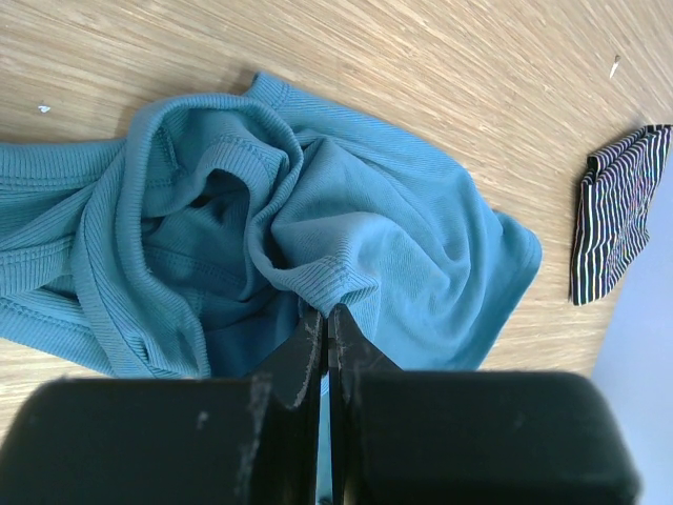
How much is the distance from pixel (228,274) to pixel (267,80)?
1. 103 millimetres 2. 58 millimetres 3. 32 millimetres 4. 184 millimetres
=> 1
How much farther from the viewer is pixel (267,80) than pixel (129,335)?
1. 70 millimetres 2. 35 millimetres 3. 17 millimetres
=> 2
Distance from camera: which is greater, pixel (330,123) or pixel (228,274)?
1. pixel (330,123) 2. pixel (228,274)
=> 1
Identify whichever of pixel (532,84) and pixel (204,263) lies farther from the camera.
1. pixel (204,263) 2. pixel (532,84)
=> 2
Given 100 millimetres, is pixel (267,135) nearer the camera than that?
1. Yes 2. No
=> 2
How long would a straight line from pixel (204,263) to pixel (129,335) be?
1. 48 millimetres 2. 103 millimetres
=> 1
